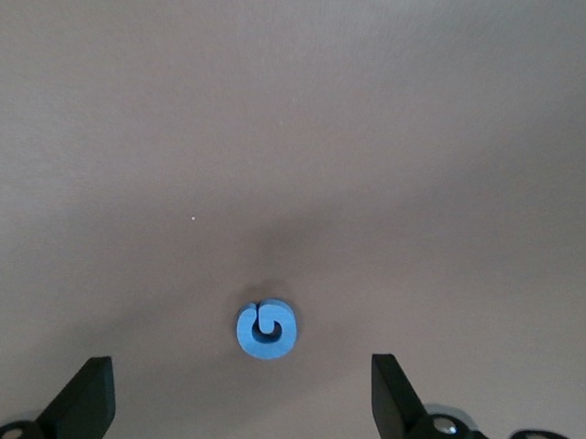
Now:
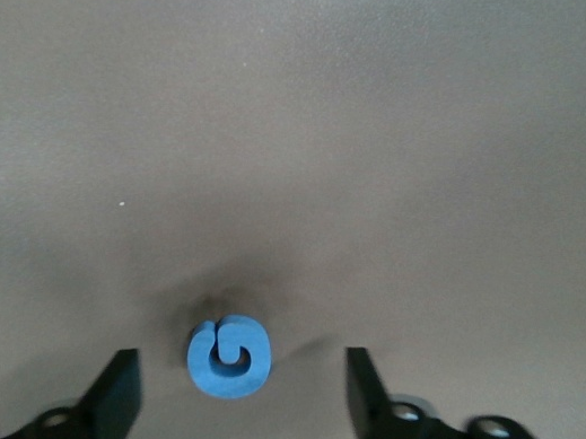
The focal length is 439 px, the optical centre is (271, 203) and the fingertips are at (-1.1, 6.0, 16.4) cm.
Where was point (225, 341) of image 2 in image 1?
[263, 317]
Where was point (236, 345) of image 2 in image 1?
[271, 320]
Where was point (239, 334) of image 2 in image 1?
[274, 312]
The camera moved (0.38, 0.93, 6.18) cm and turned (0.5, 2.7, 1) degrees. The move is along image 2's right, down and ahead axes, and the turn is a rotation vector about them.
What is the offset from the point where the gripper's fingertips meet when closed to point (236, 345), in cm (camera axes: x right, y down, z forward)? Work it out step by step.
Same point in image 1: (271, 320)
Lens distortion: small
Without the rotation = (271, 320) rotated by (-0.5, -2.7, -1) degrees = (252, 324)
Disparity in y = 324 - 345 = -21 px
Pixels from centre = 324 - 203 = 121 px
Depth = (focal length · move down - pixels from centre · move ahead) / disparity = (439 · 0.93 - 121 · 6.18) / (-21) = (408.27 - 747.78) / (-21) = -339.51 / (-21) = 16.2 cm
Right of the camera = (x - centre x) · depth / focal length = (236 - 271) · 16.2 / 439 = -1.3 cm
Down from the camera = (y - centre y) · depth / focal length = (345 - 203) · 16.2 / 439 = 5.2 cm
From the fingertips = (right, down, depth) - fingertips = (-1.3, 5.2, 16.2) - (-1.1, 6.0, 16.4) = (-0.2, -0.8, -0.2) cm
If I closed now, would that point be between the fingertips? yes
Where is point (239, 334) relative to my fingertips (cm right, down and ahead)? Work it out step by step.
Same point in image 1: (274, 312)
Lens distortion: small
Without the rotation = (274, 312) rotated by (-0.5, -2.7, -1) degrees = (255, 316)
Disparity in y = 316 - 334 = -18 px
Pixels from centre = 316 - 203 = 113 px
Depth = (focal length · move down - pixels from centre · move ahead) / disparity = (439 · 0.93 - 113 · 6.18) / (-18) = (408.27 - 698.34) / (-18) = -290.07 / (-18) = 16.1 cm
Right of the camera = (x - centre x) · depth / focal length = (239 - 271) · 16.1 / 439 = -1.2 cm
Down from the camera = (y - centre y) · depth / focal length = (334 - 203) · 16.1 / 439 = 4.8 cm
From the fingertips = (right, down, depth) - fingertips = (-1.2, 4.8, 16.1) - (-1.1, 6.0, 16.4) = (-0.1, -1.2, -0.3) cm
If I closed now, would that point be between the fingertips? maybe
